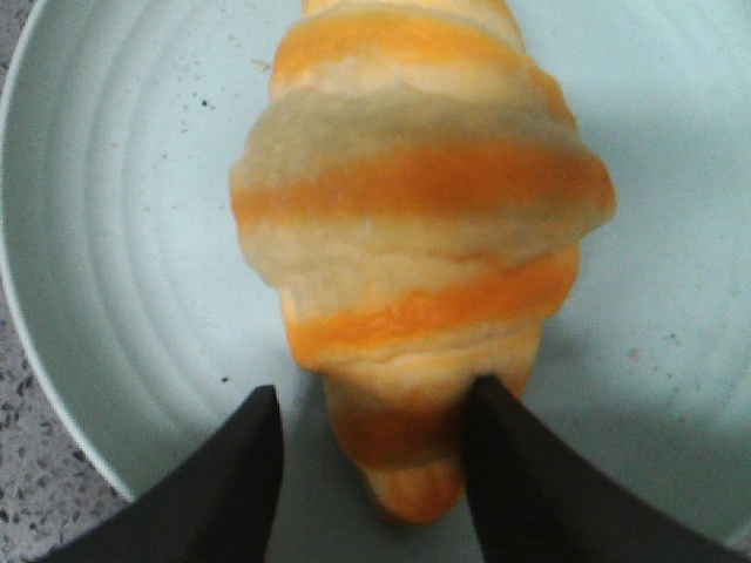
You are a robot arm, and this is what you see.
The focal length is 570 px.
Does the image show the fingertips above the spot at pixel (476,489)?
Yes.
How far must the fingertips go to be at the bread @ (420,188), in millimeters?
49 millimeters.
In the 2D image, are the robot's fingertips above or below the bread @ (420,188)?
Below.
